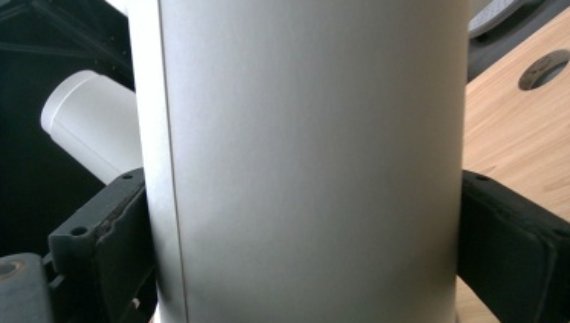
The distance from the camera to the spot at pixel 375,164 comes out to 6.2 centimetres.
Measured from the camera, the spot at pixel 130,103 is 24.3 centimetres away.
The spot at pixel 240,204 is at a depth of 6.2 centimetres.
The spot at pixel 492,212 has a depth from the camera of 7.5 centimetres.
The spot at pixel 395,28 is at a depth of 5.8 centimetres.
The segment joining the spot at pixel 199,100 and the spot at pixel 492,212 has a length of 6.7 centimetres.
